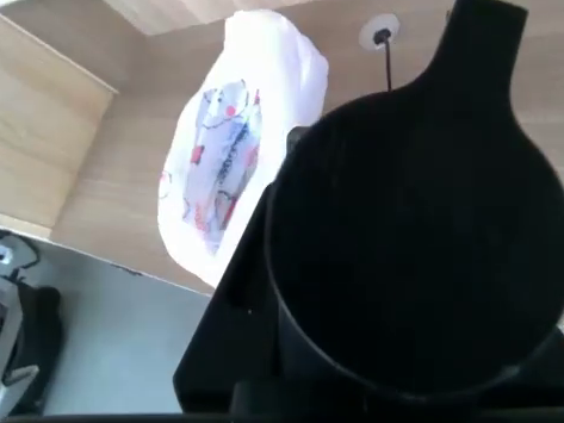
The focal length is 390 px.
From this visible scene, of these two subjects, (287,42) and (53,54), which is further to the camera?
(53,54)

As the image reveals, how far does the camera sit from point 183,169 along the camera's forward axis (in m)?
0.565

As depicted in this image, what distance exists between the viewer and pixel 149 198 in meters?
0.672

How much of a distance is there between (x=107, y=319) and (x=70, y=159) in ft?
4.022

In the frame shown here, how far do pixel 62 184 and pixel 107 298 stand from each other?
122.0cm

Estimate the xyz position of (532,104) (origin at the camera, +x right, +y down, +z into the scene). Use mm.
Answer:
(254, -109, 370)

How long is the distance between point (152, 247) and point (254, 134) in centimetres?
23.9

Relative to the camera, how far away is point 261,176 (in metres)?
0.437

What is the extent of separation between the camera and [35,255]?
7.577 ft

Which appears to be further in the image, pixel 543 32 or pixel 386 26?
pixel 386 26

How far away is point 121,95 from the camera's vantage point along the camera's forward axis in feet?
2.766

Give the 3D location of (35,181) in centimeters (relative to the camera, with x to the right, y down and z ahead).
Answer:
(-45.4, -5.6, 76.9)

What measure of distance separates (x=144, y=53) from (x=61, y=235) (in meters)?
0.407

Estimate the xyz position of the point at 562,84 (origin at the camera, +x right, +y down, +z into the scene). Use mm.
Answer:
(279, -127, 360)

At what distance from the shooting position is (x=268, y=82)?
46.0 cm

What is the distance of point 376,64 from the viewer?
1.656 ft

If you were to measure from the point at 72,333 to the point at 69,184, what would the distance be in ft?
4.548

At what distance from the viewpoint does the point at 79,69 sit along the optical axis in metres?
0.792

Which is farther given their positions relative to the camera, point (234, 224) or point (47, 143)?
point (47, 143)

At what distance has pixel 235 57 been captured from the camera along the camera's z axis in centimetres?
54.5

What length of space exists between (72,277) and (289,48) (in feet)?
6.586

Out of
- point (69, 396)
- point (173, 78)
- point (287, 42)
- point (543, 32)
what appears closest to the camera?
point (543, 32)

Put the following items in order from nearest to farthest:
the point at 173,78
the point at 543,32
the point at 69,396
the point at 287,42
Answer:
1. the point at 543,32
2. the point at 287,42
3. the point at 173,78
4. the point at 69,396
